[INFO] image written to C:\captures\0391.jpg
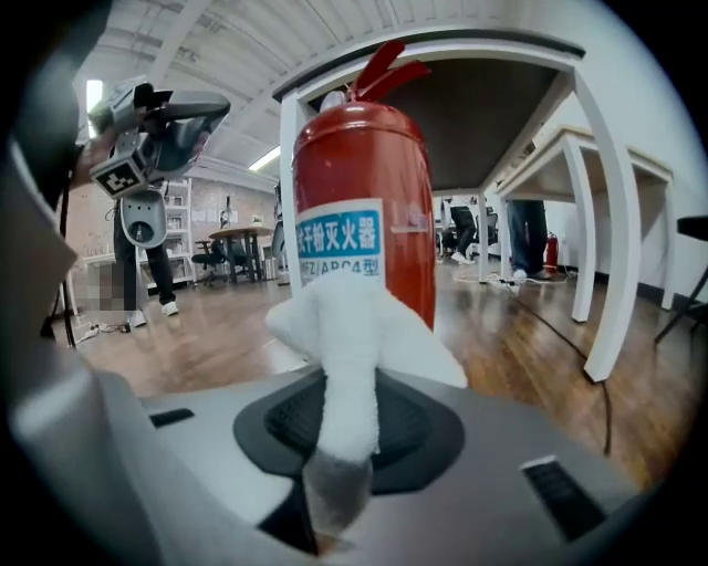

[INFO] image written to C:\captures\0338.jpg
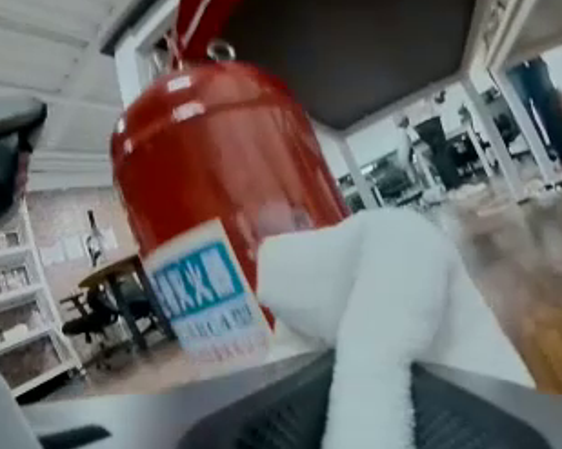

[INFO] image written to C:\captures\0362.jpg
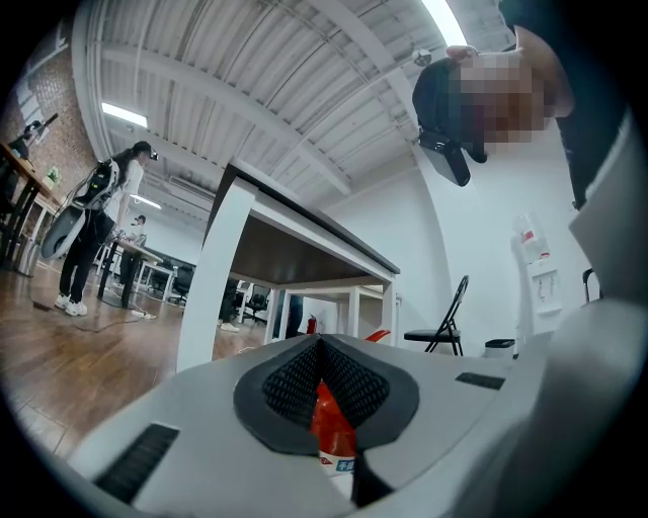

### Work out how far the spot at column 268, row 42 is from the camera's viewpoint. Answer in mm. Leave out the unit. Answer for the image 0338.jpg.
591

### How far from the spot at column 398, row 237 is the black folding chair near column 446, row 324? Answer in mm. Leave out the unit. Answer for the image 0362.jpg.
1471

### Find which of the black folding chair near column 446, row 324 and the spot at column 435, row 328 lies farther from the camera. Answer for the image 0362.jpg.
spot at column 435, row 328

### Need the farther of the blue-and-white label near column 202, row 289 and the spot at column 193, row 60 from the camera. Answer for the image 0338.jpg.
spot at column 193, row 60

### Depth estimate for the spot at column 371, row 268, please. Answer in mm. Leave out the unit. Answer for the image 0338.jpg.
99

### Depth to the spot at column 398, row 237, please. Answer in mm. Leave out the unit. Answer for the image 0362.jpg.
2044

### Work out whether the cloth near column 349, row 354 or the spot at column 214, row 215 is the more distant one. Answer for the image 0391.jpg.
spot at column 214, row 215

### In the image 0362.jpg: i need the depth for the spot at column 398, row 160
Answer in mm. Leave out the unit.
2339

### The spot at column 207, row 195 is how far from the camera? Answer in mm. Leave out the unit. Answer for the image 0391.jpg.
2937

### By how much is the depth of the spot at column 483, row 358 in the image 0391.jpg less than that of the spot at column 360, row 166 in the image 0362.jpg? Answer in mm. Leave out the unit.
2319

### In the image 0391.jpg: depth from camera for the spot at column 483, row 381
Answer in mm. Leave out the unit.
284

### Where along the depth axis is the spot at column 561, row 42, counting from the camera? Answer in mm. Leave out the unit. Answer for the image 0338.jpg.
795

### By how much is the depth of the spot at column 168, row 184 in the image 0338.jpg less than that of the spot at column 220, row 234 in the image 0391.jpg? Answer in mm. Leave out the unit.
1782

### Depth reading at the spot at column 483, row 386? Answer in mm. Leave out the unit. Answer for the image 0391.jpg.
273

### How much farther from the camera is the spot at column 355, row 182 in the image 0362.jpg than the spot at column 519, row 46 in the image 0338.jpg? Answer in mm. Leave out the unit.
2078

